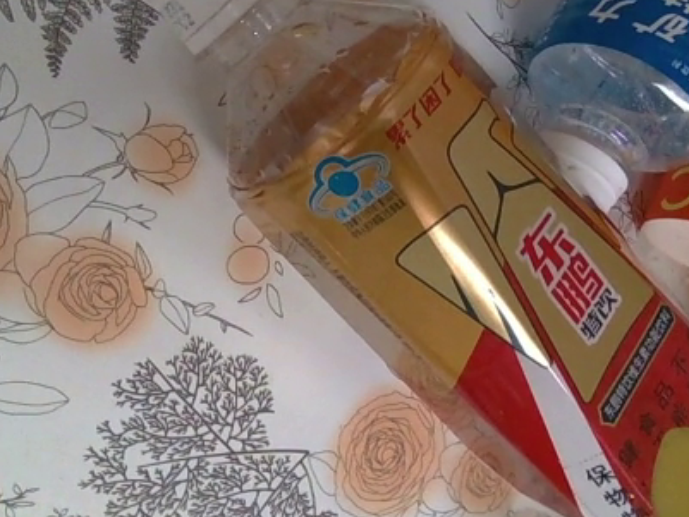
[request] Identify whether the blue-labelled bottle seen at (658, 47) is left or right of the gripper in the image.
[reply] My answer: right.
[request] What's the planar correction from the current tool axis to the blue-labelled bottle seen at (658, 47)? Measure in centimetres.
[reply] You'd move 9 cm to the right and 3 cm up.
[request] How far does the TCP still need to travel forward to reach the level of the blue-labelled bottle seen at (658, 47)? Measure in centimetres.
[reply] 12 cm from the fingertips.
